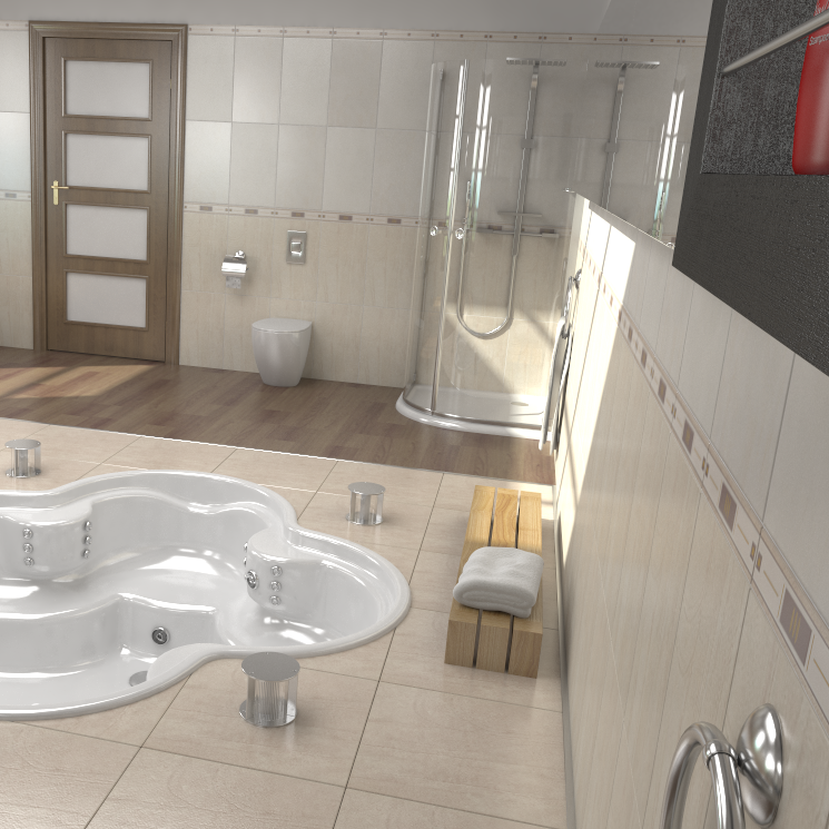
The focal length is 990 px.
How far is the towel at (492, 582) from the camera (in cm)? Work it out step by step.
Opposite edges: (461, 571), (539, 587)
Real size ≈ 24.0 cm
Size in the image = √((539 − 461)² + (587 − 571)²) = 80 px
Depth = focal length × real size / size in the image = 990 × 24.0 / 80 = 297.0 cm
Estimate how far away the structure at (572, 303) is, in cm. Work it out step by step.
Opposite edges: (575, 271), (564, 337)
Real size ≈ 30.9 cm
Size in the image = √((575 − 564)² + (337 − 271)²) = 67 px
Depth = focal length × real size / size in the image = 990 × 30.9 / 67 = 456.6 cm
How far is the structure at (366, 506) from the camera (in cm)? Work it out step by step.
Opposite edges: (365, 482), (365, 525)
Real size ≈ 17.2 cm
Size in the image = 525 − 482 = 43 px
Depth = focal length × real size / size in the image = 990 × 17.2 / 43 = 396.0 cm
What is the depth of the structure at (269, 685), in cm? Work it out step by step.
Opposite edges: (269, 652), (269, 727)
Real size ≈ 19.3 cm
Size in the image = 727 − 652 = 75 px
Depth = focal length × real size / size in the image = 990 × 19.3 / 75 = 254.8 cm
